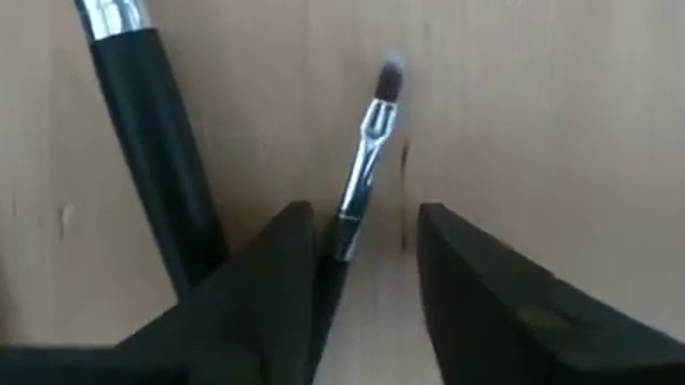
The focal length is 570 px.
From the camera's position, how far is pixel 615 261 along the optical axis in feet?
0.360

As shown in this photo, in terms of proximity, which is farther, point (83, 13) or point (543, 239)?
point (543, 239)

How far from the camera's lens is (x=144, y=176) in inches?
3.37

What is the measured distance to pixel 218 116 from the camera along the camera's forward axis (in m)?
0.091

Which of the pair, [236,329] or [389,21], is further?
[389,21]

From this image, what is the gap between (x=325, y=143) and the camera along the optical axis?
9.5 centimetres

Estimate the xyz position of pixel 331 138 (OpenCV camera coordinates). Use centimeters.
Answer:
(-0.2, -0.9, 9.5)

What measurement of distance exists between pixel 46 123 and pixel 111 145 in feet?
0.035

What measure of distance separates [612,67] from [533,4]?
19 millimetres

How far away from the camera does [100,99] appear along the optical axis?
0.292 feet

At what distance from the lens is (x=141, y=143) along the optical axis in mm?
84

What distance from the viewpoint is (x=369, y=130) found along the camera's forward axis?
3.79 inches

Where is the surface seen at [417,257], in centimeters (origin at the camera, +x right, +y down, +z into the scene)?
(1.3, 1.1, 10.5)

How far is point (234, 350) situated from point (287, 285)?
24mm

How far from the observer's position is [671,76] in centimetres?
10.4

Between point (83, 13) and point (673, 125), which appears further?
point (673, 125)

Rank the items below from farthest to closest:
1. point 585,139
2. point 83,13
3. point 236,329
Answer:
point 585,139 → point 83,13 → point 236,329

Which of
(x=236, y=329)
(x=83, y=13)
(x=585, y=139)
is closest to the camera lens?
(x=236, y=329)

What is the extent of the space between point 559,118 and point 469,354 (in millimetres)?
46

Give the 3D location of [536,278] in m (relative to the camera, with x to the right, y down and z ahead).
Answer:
(0.025, 0.011, 0.078)

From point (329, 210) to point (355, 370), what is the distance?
29 millimetres

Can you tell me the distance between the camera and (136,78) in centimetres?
8.3

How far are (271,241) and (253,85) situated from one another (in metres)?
0.026
